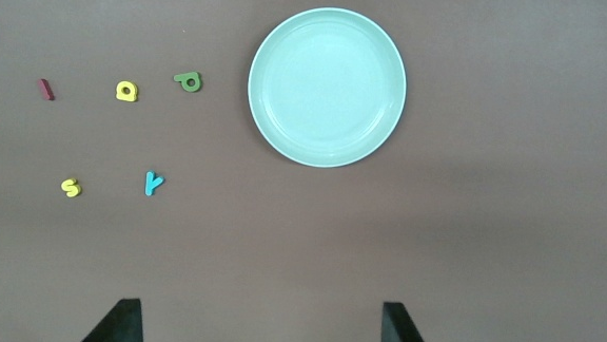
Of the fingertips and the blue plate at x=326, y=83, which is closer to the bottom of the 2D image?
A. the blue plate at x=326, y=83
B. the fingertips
B. the fingertips
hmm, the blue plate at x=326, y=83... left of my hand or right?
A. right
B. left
A. right
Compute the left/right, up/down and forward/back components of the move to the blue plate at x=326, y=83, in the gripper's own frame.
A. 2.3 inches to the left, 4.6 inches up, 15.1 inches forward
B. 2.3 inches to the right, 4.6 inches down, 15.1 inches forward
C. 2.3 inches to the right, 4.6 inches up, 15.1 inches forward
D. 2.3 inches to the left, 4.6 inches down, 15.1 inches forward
C. 2.3 inches to the right, 4.6 inches up, 15.1 inches forward
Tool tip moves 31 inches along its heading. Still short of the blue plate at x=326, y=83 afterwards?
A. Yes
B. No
B. No
